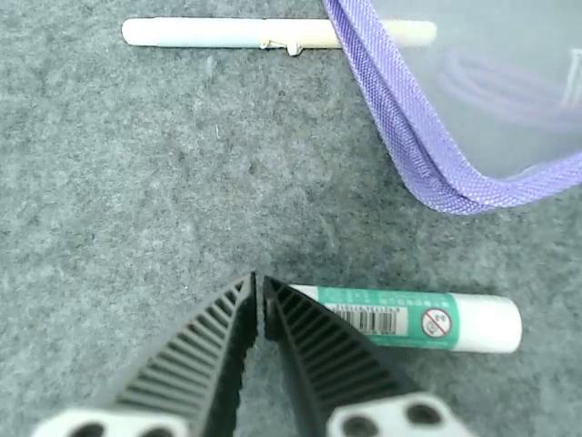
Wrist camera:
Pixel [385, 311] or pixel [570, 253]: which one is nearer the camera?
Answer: pixel [385, 311]
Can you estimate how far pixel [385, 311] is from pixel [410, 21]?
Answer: 139 millimeters
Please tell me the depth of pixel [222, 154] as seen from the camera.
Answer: 172 millimeters
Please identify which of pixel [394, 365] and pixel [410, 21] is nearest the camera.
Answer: pixel [394, 365]
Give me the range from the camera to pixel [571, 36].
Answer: 198 millimeters
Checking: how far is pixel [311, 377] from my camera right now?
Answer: 87 millimeters
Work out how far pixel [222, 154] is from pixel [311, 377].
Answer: 110 millimeters
